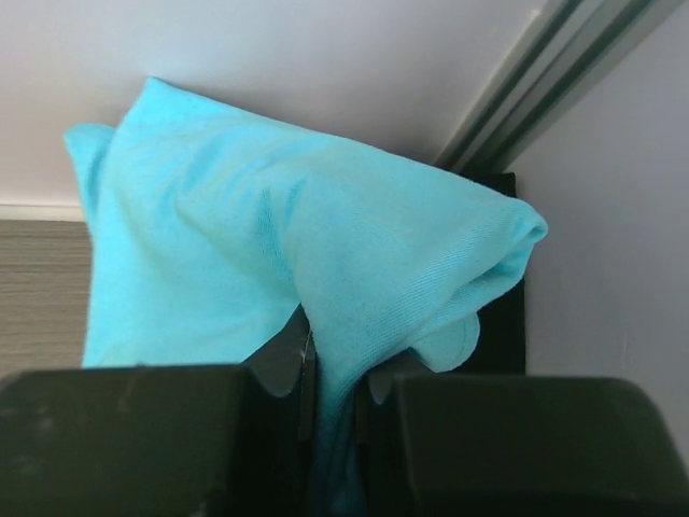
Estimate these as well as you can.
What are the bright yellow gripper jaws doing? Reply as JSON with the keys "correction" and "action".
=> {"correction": "The gripper jaws are dark, not bright yellow.", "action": "pinching a piece of cloth"}
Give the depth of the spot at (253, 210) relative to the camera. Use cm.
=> 17.8
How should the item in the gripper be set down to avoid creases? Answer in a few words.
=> Lower it slowly and spread it flat.
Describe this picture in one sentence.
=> A dark two-jawed gripper is pinching a crumpled turquoise cloth near pale walls and a grey strip, with a bit of wood-grain surface visible at the left.
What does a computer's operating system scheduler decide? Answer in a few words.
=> Which task runs on the processor next.
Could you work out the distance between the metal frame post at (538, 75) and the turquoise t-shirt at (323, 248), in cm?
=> 17.0
